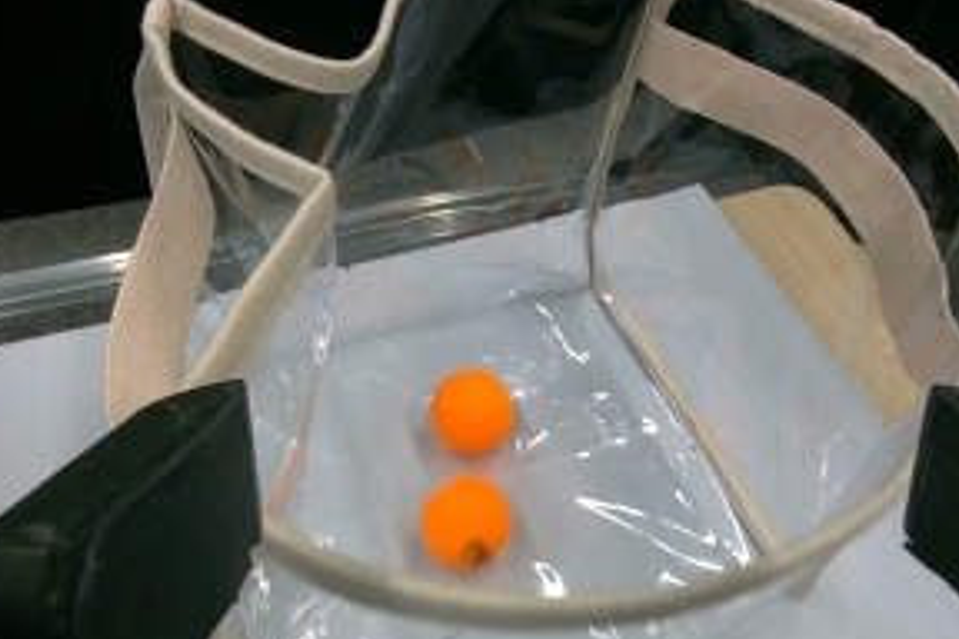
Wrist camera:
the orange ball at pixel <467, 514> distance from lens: 30.7 centimeters
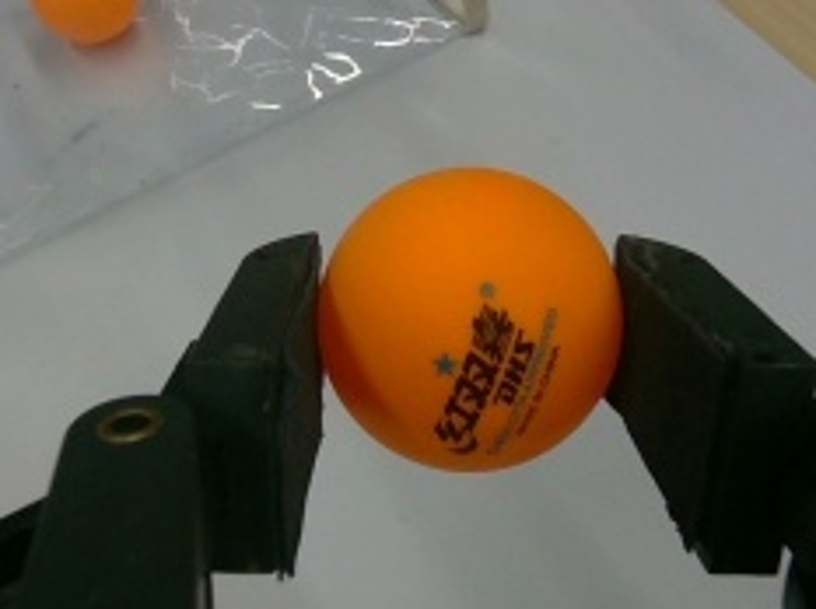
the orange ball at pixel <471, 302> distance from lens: 7.2 centimeters
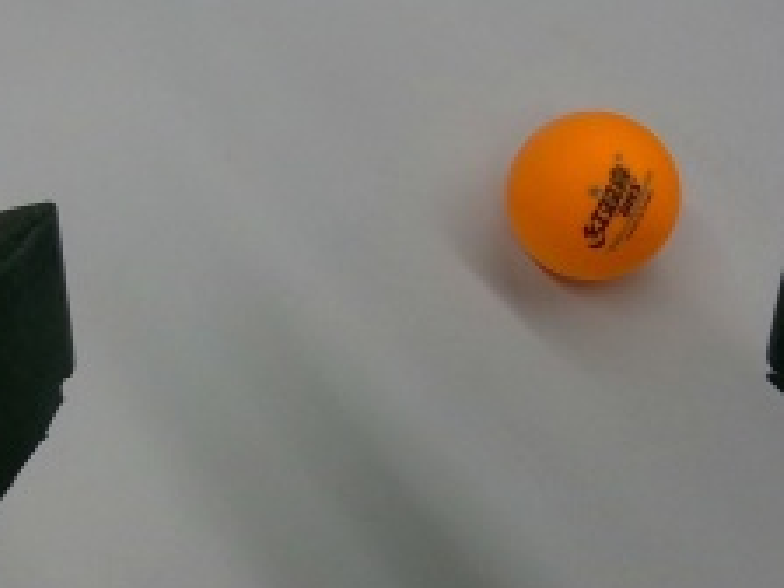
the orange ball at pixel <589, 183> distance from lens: 16.3 centimeters
